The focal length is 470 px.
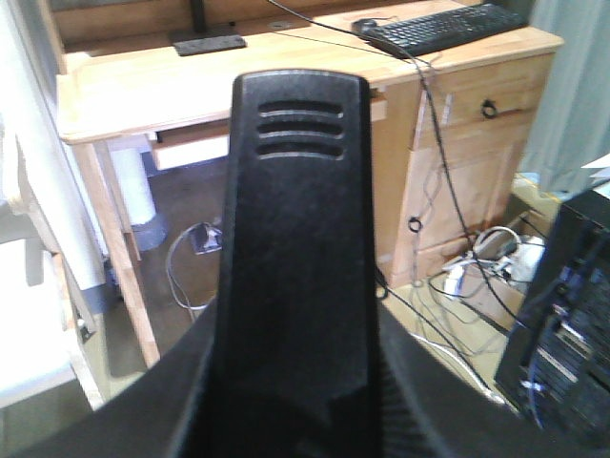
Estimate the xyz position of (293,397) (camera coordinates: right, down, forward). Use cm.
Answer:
(0.0, 3.5, 8.8)

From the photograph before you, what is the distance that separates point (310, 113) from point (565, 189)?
202.3cm

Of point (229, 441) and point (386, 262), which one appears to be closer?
point (229, 441)

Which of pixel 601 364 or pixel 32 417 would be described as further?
pixel 32 417

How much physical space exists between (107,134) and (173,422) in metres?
0.86

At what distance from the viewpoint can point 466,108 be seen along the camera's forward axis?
3.903 feet

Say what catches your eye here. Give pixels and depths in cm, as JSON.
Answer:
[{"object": "stapler", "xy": [297, 219], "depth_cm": 9.9}]

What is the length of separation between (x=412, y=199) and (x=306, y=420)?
4.220 ft

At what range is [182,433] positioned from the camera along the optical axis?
0.06 meters

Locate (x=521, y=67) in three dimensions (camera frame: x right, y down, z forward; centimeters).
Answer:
(57.1, -35.3, 117.9)

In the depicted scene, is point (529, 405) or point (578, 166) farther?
point (578, 166)

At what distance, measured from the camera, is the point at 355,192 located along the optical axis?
10.4 centimetres

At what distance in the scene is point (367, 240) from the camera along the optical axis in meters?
0.10

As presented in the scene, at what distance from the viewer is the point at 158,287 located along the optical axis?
1549mm

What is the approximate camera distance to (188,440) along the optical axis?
0.205 feet

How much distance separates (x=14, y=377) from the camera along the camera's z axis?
32.01 inches

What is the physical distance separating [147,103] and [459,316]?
3.534ft

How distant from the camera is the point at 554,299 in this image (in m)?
0.99
